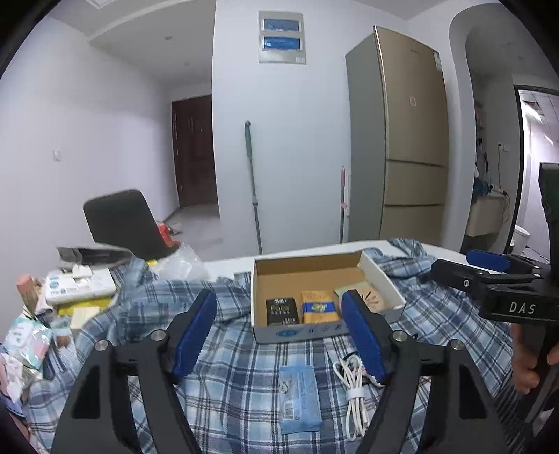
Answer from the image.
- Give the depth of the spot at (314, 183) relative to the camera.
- 57.9 inches
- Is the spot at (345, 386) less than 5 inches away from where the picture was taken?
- Nope
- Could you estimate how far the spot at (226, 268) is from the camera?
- 19.8 inches
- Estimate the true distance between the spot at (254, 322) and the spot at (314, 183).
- 52.0 inches
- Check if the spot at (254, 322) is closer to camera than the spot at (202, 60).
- Yep
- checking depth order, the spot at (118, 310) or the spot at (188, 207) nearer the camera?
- The spot at (118, 310)
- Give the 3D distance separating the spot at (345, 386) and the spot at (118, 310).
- 13.0 inches
